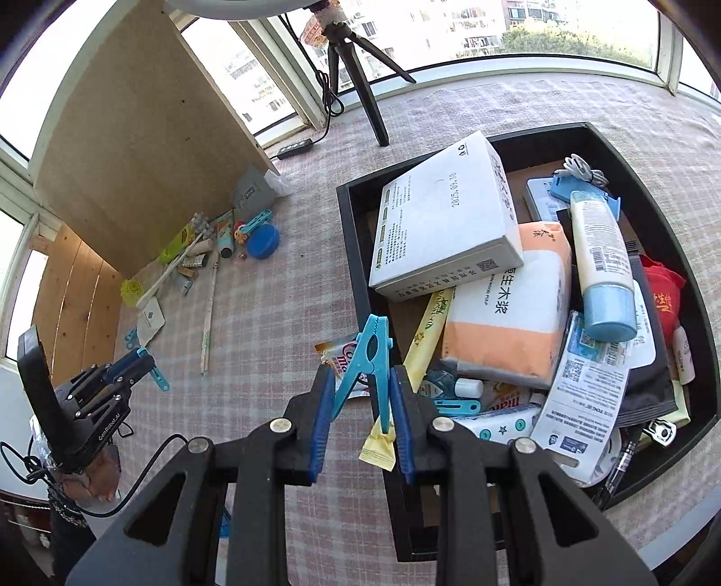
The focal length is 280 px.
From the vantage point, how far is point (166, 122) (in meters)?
0.27

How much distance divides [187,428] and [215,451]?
344 millimetres

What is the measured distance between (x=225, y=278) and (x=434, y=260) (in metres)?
0.31

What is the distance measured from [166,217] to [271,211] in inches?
9.59

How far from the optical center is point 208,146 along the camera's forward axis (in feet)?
1.04

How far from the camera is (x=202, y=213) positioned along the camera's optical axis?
401 millimetres

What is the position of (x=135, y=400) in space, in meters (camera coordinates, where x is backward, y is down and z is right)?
(-0.384, 0.196, -0.445)

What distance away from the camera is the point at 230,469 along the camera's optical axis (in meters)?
0.06

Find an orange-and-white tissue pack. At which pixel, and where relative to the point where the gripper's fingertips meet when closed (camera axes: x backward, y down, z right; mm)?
(509, 311), offset (-26, -29, 91)

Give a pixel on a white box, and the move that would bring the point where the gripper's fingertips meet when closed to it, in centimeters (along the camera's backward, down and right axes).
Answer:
(442, 217), offset (-5.8, -9.6, 5.7)

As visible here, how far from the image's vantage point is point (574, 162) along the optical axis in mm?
180

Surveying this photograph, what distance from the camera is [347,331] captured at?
26.9cm

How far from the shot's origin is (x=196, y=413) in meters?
0.31

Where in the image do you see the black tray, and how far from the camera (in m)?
(356, 253), 0.237 m

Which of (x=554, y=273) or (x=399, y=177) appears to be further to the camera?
(x=399, y=177)

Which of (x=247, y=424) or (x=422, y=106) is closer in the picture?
(x=247, y=424)

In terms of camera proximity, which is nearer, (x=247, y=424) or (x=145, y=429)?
(x=247, y=424)

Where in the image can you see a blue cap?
(610, 314)

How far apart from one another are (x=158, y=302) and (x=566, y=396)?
606 mm

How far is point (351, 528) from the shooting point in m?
0.20

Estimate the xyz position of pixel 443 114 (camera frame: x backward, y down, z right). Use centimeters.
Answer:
(-32.5, -27.1, 11.9)
